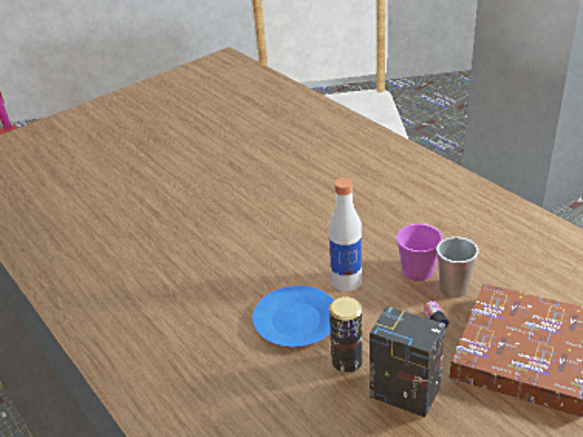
**Question:** I need to know which is nearer the camera, the surface at (572,372) or the cup at pixel (418,261).
**Answer:** the surface at (572,372)

**Question:** Depth of the bottle at pixel (345,240) from the viewer?
**Answer:** 1.33 m

**Question:** how far away is the box at pixel (529,348) from the camera in this shot
**Answer:** 1.20 m

**Question:** Please give distance of the box at pixel (529,348) from the cup at pixel (418,261).
**Answer:** 0.26 m

**Question:** In terms of depth, which comes first from the camera: the surface at (418,391) or the surface at (330,135)?
**Answer:** the surface at (418,391)

**Question:** Say which is nearer to the lens: the surface at (415,261) or the surface at (169,436).
**Answer:** the surface at (169,436)

**Question:** Can you estimate how far the surface at (572,372) is from the bottle at pixel (345,240)?
**Answer:** 0.43 m

